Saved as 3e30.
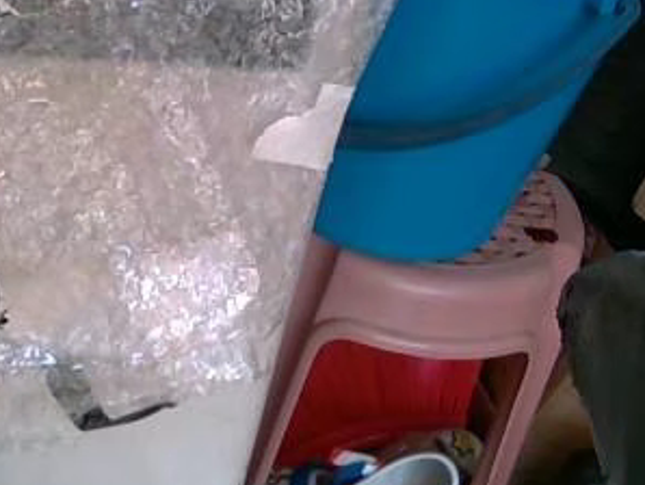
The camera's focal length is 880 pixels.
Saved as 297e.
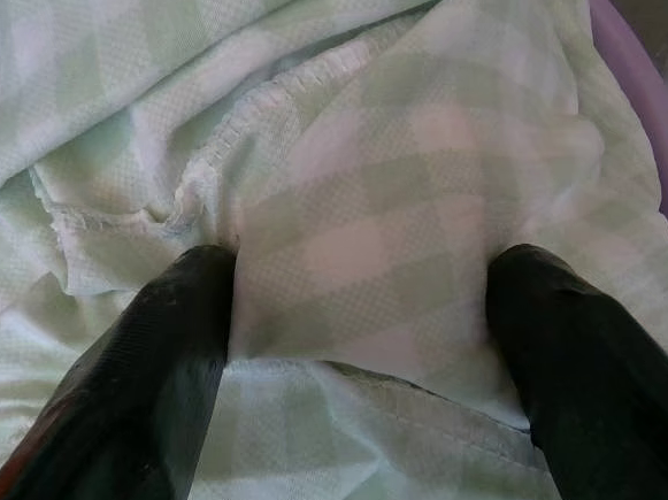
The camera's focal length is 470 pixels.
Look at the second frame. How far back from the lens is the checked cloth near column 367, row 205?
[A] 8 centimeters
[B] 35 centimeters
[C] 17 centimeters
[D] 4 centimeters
[A]
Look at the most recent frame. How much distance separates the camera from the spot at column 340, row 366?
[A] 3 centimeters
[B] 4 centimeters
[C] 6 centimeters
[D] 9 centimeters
[D]
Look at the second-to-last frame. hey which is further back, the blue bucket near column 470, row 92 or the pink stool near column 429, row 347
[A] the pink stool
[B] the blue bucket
[A]
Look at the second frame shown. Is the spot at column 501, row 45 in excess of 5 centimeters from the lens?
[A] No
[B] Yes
[B]
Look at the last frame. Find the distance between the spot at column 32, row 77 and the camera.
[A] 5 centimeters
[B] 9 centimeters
[B]
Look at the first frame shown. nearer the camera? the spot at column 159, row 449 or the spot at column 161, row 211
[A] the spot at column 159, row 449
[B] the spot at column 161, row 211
[B]
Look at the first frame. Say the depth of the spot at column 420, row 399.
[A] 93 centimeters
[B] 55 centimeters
[A]
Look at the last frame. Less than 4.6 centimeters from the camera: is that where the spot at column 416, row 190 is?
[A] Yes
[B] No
[B]
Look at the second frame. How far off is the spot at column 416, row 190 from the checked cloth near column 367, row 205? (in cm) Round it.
1 centimeter
